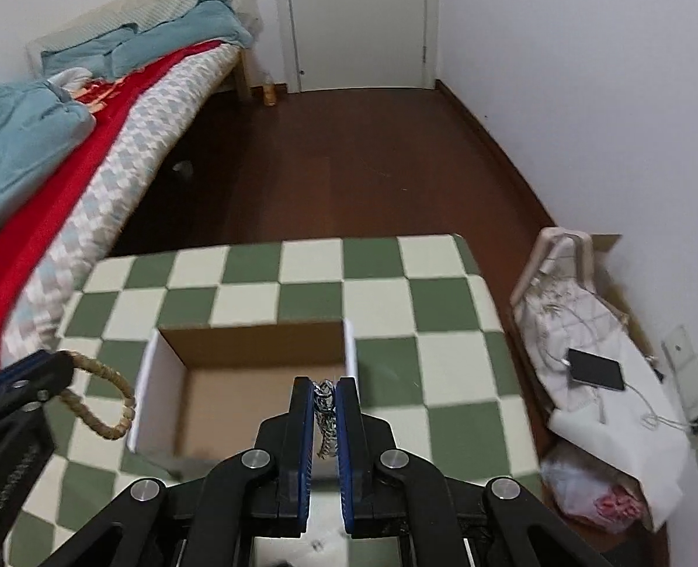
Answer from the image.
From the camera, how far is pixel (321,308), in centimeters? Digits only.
39.6
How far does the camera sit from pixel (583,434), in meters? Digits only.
0.487
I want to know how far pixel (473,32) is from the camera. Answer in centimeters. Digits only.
133.2
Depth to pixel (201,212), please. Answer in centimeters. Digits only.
122.4
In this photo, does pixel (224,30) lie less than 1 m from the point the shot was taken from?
no
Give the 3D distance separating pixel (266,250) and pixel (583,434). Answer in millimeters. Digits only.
598
